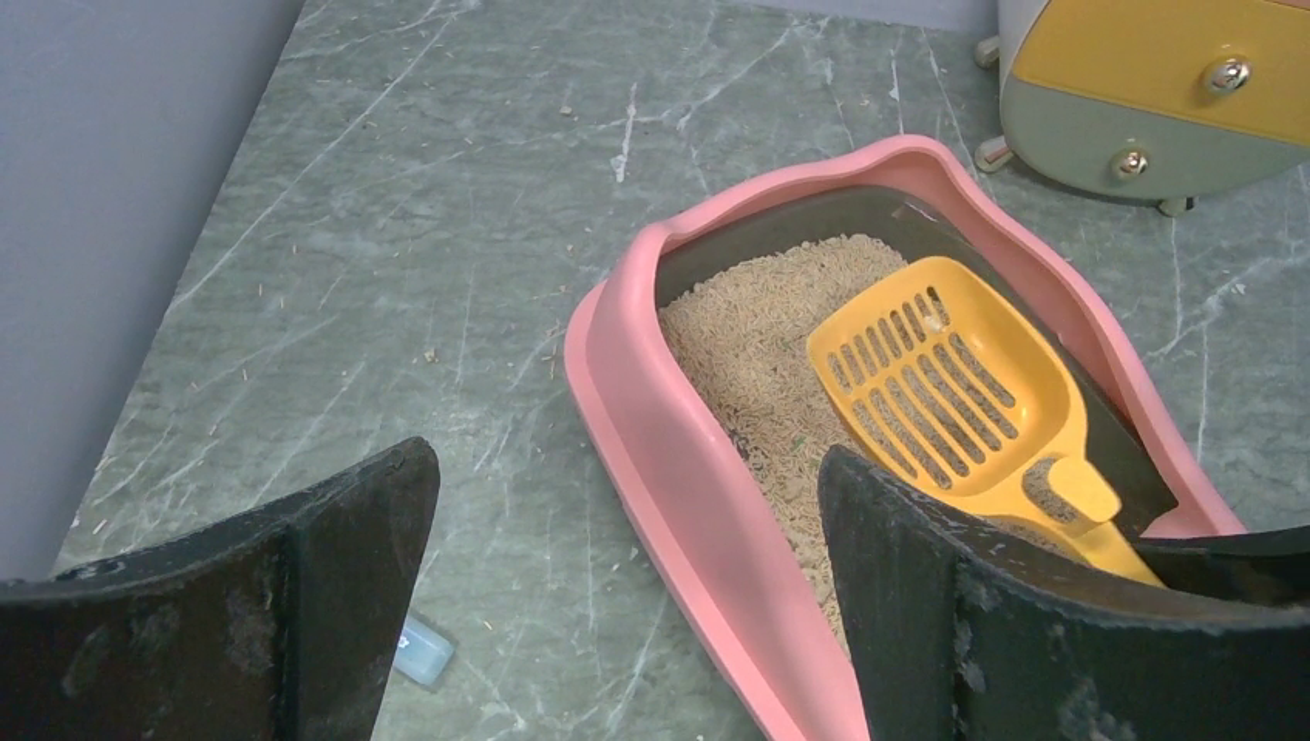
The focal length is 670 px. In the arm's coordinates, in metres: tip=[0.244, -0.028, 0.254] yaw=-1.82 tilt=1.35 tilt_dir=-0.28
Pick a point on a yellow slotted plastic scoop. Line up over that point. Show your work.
Yellow slotted plastic scoop: pixel (947, 382)
Spot straight below the gripper: (593, 603)
Error right in the image ≈ 0.160 m
Error up in the image ≈ 0.088 m
Image right, in the arm's axes = (cos(yaw), sin(yaw)) = (cos(-1.82), sin(-1.82)) = (-0.247, -0.969)
Image up, in the arm's axes = (-sin(yaw), cos(yaw)) = (0.969, -0.247)
Move = error right · image right + error up · image up = 0.160 · (-0.247, -0.969) + 0.088 · (0.969, -0.247) = (0.046, -0.177) m
New position = tip + move = (0.244, -0.028) + (0.046, -0.177) = (0.290, -0.205) m
Distance to move = √(0.046² + (-0.177)²) = 0.183 m
Lined up to begin with (within 0.02 m)? 0.183 ≥ 0.02, so no
